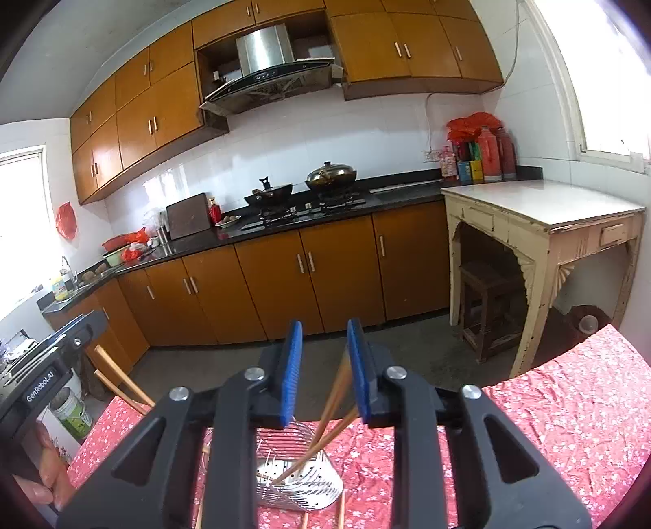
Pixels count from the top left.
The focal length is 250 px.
Q1. Find the distance between the surface at (x=419, y=348) and the surface at (x=363, y=396).
A1. approx. 1.34 meters

Q2. What is the direct line distance between the surface at (x=322, y=171) and the surface at (x=375, y=141)?
A2. approx. 0.56 meters

Q3. What is the depth separation between the surface at (x=322, y=171) and the surface at (x=317, y=124), the farther of the two?
A3. approx. 0.21 meters

